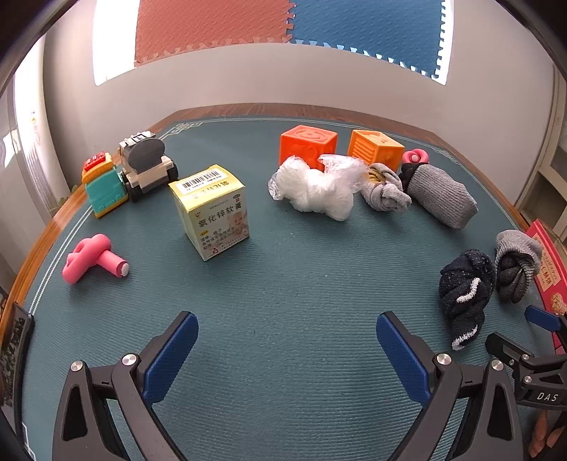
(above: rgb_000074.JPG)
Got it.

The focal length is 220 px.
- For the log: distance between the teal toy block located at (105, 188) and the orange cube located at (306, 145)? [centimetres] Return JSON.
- {"value_cm": 24.5}
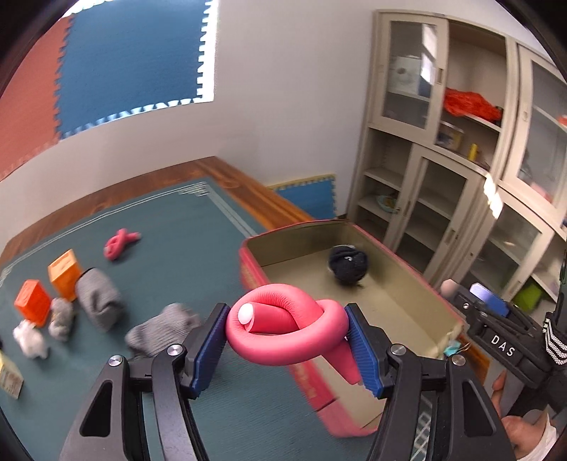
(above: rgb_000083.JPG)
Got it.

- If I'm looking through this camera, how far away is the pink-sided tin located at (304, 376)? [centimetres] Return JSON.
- {"value_cm": 16.7}
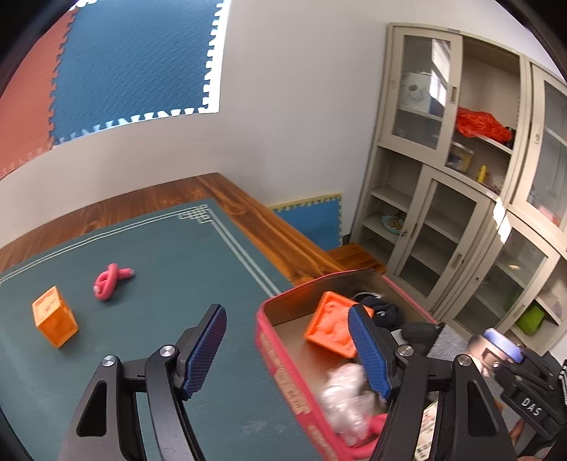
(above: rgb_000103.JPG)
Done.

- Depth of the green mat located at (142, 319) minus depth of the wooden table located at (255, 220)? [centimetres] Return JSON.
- {"value_cm": -24.1}
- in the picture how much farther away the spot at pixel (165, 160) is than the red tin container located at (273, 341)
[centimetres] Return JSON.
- {"value_cm": 41.9}
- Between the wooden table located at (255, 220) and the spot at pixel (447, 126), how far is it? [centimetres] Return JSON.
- {"value_cm": 110.7}
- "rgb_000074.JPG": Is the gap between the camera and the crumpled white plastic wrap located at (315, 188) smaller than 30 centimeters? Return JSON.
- {"value": true}
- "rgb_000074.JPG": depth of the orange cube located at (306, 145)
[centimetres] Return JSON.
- {"value_cm": 22.2}
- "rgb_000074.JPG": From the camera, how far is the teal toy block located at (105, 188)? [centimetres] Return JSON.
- {"value_cm": 18.7}
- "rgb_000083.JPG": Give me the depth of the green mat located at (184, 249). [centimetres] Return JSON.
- {"value_cm": 34.1}
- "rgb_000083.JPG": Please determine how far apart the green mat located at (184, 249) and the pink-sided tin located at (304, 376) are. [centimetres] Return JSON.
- {"value_cm": 27.9}
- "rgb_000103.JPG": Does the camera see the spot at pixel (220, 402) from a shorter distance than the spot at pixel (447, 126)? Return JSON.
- {"value": true}
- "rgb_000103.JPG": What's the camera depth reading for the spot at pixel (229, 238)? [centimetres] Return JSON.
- {"value_cm": 40.9}
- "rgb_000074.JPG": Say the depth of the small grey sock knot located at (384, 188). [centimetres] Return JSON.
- {"value_cm": 19.5}
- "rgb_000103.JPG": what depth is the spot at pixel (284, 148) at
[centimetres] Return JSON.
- {"value_cm": 86.6}
